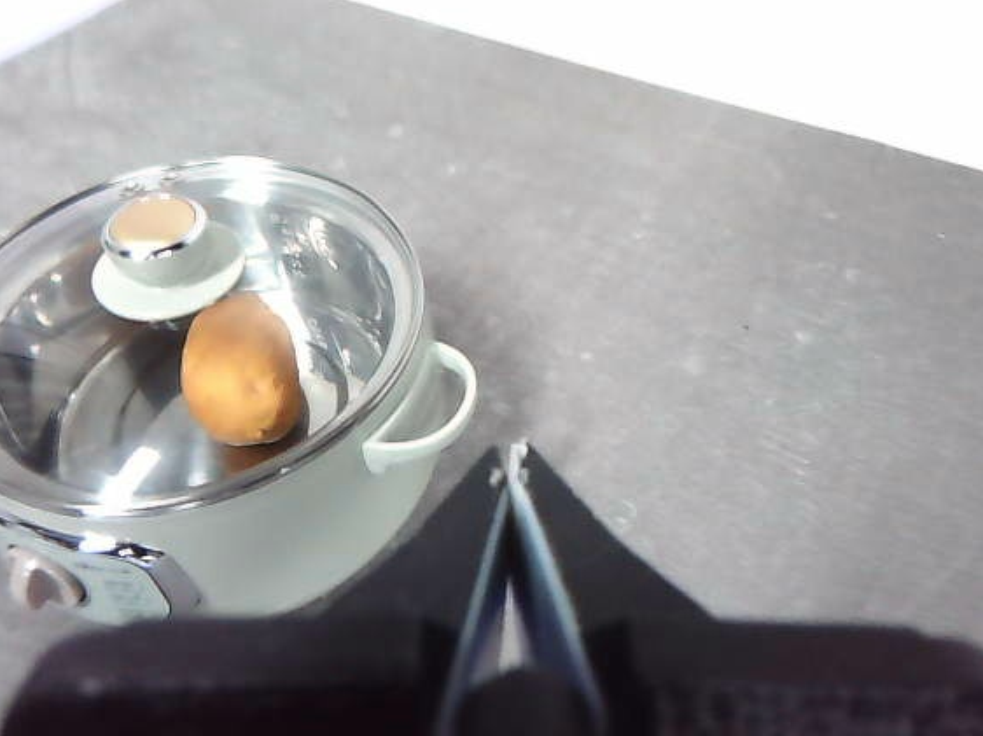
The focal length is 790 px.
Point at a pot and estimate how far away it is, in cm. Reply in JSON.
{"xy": [121, 516], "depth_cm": 32.8}
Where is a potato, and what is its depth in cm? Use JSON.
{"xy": [242, 390], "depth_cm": 41.6}
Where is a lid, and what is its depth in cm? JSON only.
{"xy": [67, 416], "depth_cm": 45.8}
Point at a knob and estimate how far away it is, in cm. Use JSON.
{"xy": [39, 579], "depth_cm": 34.6}
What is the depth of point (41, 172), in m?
0.702
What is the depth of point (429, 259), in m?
0.629
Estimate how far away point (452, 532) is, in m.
0.096
